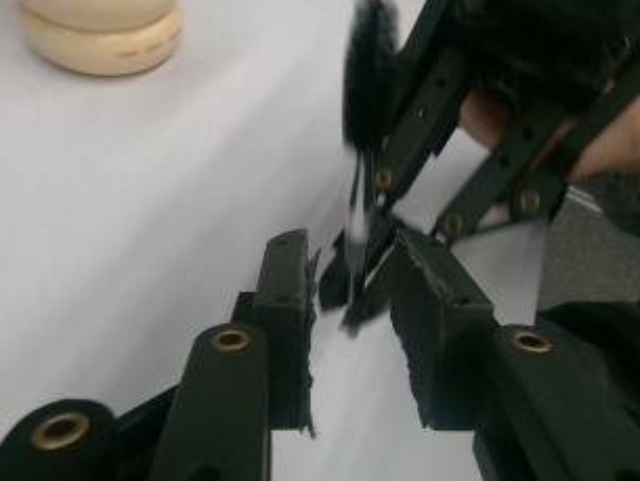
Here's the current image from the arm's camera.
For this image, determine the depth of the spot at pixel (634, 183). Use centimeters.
approximately 24.2 centimeters
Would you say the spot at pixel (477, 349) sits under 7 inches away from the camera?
yes
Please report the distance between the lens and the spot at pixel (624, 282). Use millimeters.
approximately 1106 millimeters
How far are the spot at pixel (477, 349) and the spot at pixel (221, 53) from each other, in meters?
approximately 0.316 meters
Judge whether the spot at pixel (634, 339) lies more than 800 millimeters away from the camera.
no
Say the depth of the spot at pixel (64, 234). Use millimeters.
approximately 229 millimeters
